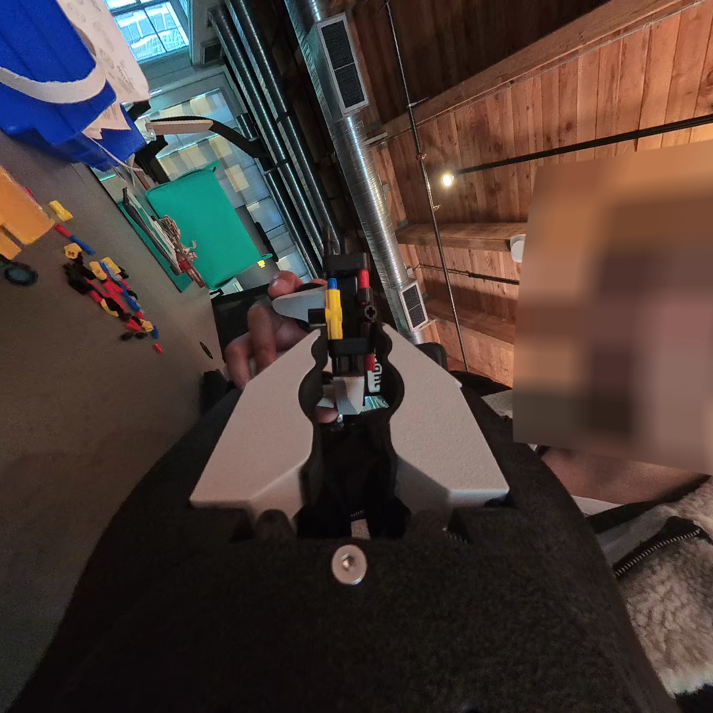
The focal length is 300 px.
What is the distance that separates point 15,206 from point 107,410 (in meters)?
0.109

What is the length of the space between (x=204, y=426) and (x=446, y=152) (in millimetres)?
3988

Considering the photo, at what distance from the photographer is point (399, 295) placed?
13.487ft

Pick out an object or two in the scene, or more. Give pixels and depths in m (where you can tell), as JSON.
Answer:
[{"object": "small ceiling lamp", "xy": [447, 179], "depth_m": 3.173}, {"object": "window", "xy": [150, 27]}, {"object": "wooden ceiling boards", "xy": [578, 116], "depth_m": 2.142}, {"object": "blue bin", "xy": [50, 77], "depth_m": 0.262}]

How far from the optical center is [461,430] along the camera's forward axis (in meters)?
0.080

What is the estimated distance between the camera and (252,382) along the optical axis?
96 mm

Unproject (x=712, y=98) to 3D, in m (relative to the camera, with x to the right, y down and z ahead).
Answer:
(1.935, -1.399, 1.625)

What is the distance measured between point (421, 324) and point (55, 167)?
4300mm

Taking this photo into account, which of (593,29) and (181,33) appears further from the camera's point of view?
(181,33)

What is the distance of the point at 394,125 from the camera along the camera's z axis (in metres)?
3.159

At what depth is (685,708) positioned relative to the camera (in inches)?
6.19

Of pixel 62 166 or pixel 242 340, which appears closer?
pixel 242 340

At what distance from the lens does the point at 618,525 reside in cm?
26.8

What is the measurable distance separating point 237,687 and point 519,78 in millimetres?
3410

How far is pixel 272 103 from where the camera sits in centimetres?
472.0

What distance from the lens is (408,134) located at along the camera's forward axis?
11.680 feet

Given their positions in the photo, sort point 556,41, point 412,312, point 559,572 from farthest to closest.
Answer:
point 412,312, point 556,41, point 559,572

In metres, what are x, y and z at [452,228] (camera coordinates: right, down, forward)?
(1.151, -1.533, 3.574)
